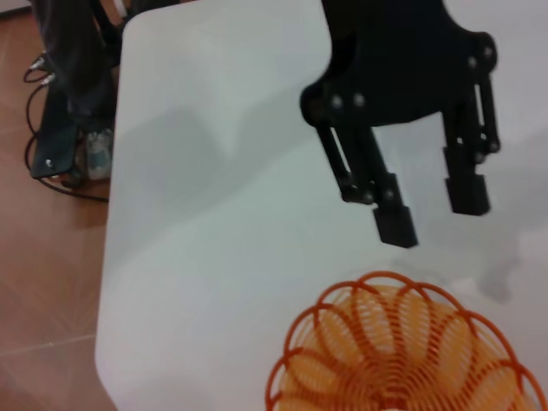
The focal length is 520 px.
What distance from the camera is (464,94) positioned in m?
0.213

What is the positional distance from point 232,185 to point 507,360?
9.45 inches

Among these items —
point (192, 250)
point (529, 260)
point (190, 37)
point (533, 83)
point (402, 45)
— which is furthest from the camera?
point (190, 37)

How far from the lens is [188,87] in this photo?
1.653 ft

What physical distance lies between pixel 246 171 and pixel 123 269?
12.4 cm

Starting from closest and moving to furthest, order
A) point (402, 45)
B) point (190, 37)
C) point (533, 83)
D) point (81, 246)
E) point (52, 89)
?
point (402, 45), point (533, 83), point (190, 37), point (81, 246), point (52, 89)

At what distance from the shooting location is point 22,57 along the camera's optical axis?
1.935 metres

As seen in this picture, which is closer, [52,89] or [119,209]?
[119,209]

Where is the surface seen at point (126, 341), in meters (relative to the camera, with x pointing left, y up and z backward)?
(0.100, -0.092, -0.359)

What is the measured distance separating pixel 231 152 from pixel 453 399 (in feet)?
0.848

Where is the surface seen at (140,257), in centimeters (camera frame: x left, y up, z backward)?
(10.1, -4.0, -39.7)

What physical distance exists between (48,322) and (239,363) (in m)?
1.095

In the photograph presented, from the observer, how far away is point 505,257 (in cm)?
35.6

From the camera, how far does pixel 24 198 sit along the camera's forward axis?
1533 millimetres

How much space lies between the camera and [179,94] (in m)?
0.500

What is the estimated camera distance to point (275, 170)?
42.9 centimetres

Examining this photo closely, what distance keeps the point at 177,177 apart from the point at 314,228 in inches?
5.03

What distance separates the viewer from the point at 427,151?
41.8 centimetres

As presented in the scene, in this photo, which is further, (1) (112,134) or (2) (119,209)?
(1) (112,134)

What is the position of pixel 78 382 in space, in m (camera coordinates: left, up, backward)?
(0.434, -0.394, -1.180)

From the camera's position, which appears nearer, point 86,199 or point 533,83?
point 533,83

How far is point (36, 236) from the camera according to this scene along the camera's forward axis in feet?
4.749

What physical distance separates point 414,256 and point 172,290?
0.172 metres
